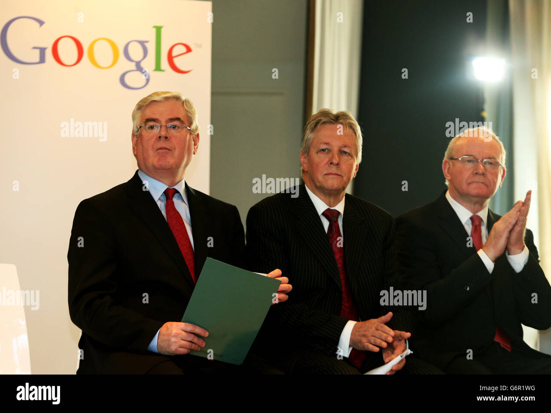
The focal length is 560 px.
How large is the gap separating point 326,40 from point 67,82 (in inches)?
76.2

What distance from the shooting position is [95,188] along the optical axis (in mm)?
3282

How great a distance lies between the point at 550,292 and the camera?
302 cm

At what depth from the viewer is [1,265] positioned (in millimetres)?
2752

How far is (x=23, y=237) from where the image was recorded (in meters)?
3.18

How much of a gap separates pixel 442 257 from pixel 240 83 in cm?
215

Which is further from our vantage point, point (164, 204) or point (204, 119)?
point (204, 119)

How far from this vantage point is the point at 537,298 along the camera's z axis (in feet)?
9.82

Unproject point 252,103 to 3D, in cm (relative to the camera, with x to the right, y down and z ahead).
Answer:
(-18, -80, 438)

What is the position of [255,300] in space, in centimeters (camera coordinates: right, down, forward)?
(-8, 37, 222)

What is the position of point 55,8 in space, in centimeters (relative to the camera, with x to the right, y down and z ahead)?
(-127, -114, 325)

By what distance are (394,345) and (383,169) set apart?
6.68 ft

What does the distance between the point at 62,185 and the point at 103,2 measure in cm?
109

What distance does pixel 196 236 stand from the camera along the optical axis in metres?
2.59

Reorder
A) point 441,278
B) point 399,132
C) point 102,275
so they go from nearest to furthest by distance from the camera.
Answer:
point 102,275 → point 441,278 → point 399,132

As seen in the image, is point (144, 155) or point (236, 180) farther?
point (236, 180)

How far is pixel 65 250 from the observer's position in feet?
10.6

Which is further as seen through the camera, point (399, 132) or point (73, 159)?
point (399, 132)

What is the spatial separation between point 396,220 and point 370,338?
975mm

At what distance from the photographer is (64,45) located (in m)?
3.25

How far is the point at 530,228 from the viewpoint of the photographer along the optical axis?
400 cm

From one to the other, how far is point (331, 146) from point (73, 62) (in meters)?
1.61

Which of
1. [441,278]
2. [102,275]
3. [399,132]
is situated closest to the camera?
[102,275]
